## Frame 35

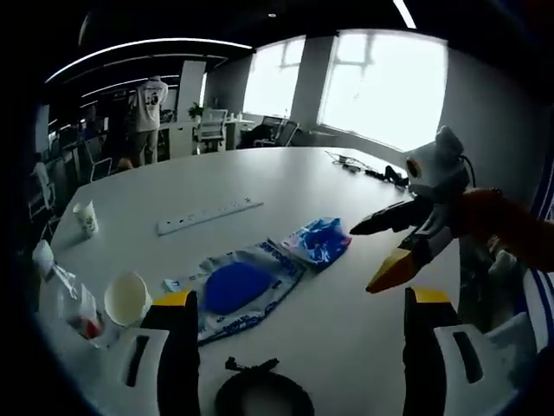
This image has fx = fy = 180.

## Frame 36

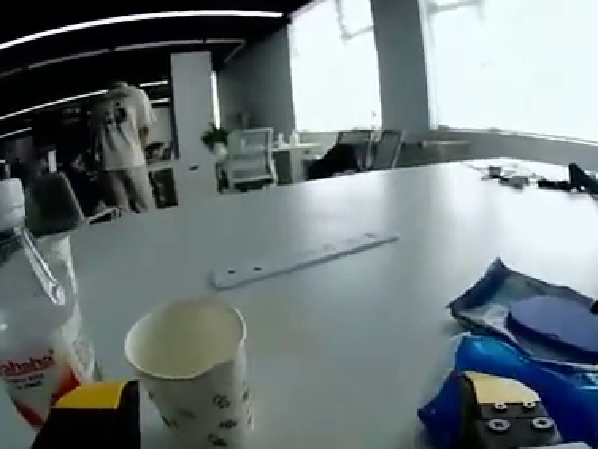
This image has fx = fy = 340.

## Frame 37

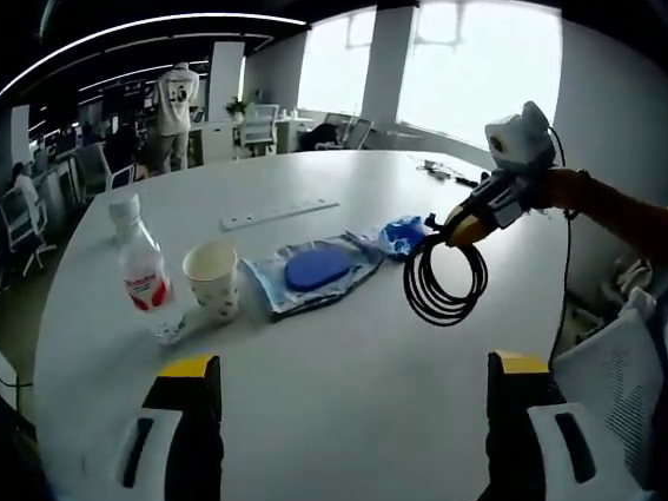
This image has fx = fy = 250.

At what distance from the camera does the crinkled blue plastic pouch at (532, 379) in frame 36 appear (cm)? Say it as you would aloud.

fifteen centimetres

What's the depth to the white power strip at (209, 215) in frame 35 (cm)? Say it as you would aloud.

forty-one centimetres

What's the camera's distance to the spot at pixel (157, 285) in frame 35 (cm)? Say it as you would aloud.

twenty-two centimetres

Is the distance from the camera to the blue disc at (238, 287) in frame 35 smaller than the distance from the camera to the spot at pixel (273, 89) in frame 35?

yes

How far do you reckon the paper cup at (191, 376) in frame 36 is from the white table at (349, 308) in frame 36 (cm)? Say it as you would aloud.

twenty-two centimetres

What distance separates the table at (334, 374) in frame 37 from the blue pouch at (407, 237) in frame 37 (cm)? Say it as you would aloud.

thirty-two centimetres

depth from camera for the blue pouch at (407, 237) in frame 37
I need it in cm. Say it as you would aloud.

forty-eight centimetres

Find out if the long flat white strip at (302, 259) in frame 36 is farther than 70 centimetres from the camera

no

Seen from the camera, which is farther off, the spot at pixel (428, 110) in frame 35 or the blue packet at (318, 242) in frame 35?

the spot at pixel (428, 110) in frame 35

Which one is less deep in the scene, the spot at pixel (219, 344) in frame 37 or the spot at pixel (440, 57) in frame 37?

the spot at pixel (219, 344) in frame 37

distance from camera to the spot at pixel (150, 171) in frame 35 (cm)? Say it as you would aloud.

fifty-nine centimetres

